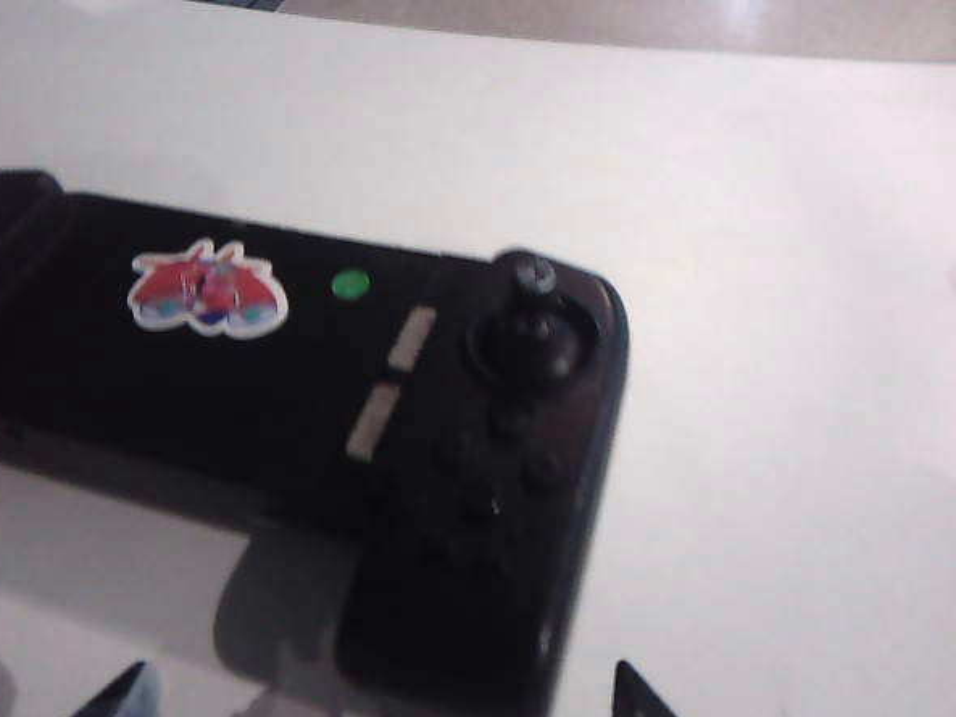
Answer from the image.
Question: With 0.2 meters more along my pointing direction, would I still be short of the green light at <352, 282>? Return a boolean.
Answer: false

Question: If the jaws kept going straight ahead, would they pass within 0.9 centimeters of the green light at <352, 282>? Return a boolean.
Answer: false

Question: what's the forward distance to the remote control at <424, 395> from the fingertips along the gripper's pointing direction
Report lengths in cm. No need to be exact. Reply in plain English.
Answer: Measured along the approach axis, the fingertips are short of the remote control at <424, 395> by 7 centimeters.

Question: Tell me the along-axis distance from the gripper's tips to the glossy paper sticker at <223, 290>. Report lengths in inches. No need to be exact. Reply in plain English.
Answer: The remaining forward travel before the fingers are even with the glossy paper sticker at <223, 290> is 4 inches.

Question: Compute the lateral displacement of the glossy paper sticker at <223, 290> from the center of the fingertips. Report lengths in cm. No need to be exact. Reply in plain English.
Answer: The left/right gap between the gripper fingers and the glossy paper sticker at <223, 290> measures 5 centimeters to the left.

